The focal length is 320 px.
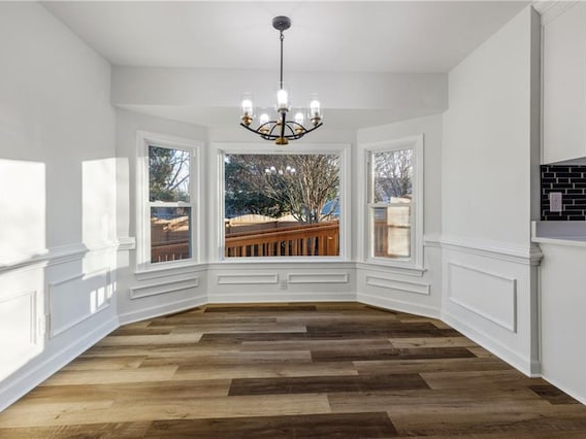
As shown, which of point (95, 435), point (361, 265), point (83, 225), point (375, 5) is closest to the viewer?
point (95, 435)

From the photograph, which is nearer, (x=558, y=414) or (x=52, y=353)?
(x=558, y=414)

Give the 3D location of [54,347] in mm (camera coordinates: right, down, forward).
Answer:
(-1748, 940, 2343)

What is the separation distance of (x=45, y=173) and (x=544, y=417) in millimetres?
3532

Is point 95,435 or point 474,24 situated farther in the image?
point 474,24

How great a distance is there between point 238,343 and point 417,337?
161 cm

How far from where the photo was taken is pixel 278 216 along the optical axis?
4.11m

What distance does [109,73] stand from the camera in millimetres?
3107

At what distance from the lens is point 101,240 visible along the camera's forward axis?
115 inches

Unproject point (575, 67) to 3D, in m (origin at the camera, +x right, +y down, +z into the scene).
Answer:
(1.81, -0.98, 2.06)

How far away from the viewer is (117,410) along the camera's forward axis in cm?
189

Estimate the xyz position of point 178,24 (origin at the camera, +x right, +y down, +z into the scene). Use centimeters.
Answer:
(-88, -151, 247)

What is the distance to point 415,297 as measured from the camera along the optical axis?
358cm

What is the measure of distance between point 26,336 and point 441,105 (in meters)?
3.97

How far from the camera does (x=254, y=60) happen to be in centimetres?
302

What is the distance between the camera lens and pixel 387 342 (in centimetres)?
280

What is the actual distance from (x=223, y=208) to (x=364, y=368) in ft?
8.05

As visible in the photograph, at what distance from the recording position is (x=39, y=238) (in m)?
2.21

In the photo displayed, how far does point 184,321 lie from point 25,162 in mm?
1993

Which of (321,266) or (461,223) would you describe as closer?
(461,223)

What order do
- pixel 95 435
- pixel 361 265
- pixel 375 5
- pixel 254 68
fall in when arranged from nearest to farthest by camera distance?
pixel 95 435
pixel 375 5
pixel 254 68
pixel 361 265

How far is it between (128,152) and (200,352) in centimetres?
210

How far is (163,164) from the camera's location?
3621mm
